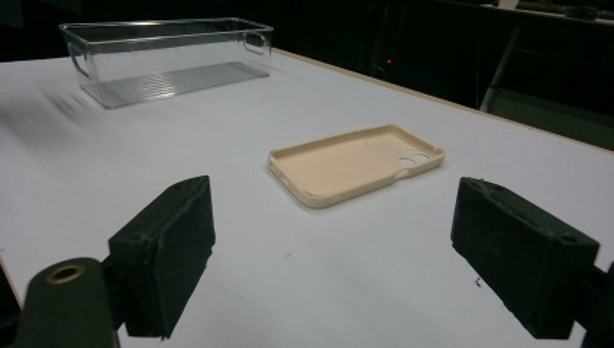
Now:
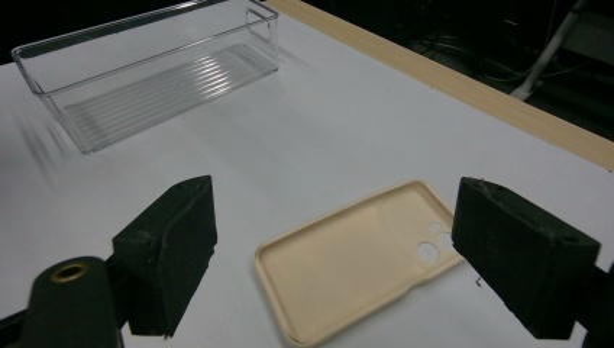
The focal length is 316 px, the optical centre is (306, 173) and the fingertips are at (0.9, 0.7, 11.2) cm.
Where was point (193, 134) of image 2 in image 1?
[199, 104]
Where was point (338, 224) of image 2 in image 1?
[333, 146]
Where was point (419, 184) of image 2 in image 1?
[394, 128]
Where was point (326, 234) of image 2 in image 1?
[325, 150]
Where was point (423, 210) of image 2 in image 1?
[400, 143]
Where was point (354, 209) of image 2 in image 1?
[344, 139]
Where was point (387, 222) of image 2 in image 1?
[372, 147]
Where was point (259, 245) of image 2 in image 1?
[272, 149]
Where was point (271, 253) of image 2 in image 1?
[283, 158]
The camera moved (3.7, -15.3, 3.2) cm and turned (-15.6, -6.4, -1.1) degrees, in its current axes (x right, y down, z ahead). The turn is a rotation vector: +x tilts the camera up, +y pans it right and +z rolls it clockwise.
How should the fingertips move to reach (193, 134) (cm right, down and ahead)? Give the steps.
Match in image 1: (199, 104)
Lens distortion: small
Corrected for the turn = (199, 104) rotated by (15.6, 6.4, 1.1) degrees = (231, 8)
Shift in y = 8 − 134 = -126 px
Pixels from centre = 8 − 173 = -165 px
Depth = (focal length × move down − pixels from centre × move ahead) ÷ shift = (316 × (-15.3) − (-165) × 3.2) ÷ (-126) = (-4834.8 − (-528)) ÷ (-126) = -4306.8 ÷ (-126) = 34.2 cm
Right of the camera = (x − centre x) × depth ÷ focal length = (193 − 306) × 34.2 ÷ 316 = -12.2 cm
Down from the camera = (y − centre y) × depth ÷ focal length = (134 − 173) × 34.2 ÷ 316 = -4.2 cm
From the fingertips = (right, down, depth) − fingertips = (-12.2, -4.2, 34.2) − (0.9, 0.7, 11.2) = (-13.1, -4.9, 23.0) cm
If I closed now, would that point be between the fingertips? no
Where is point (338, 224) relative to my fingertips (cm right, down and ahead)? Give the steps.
Match in image 1: (333, 146)
Lens distortion: small
Corrected for the turn = (333, 146) rotated by (15.6, 6.4, 1.1) degrees = (374, 55)
Shift in y = 55 − 224 = -169 px
Pixels from centre = 55 − 173 = -118 px
Depth = (focal length × move down − pixels from centre × move ahead) ÷ shift = (316 × (-15.3) − (-118) × 3.2) ÷ (-169) = (-4834.8 − (-377.6)) ÷ (-169) = -4457.2 ÷ (-169) = 26.4 cm
Right of the camera = (x − centre x) × depth ÷ focal length = (338 − 306) × 26.4 ÷ 316 = 2.7 cm
Down from the camera = (y − centre y) × depth ÷ focal length = (224 − 173) × 26.4 ÷ 316 = 4.3 cm
From the fingertips = (right, down, depth) − fingertips = (2.7, 4.3, 26.4) − (0.9, 0.7, 11.2) = (1.8, 3.6, 15.2) cm
If I closed now, would that point be between the fingertips? no
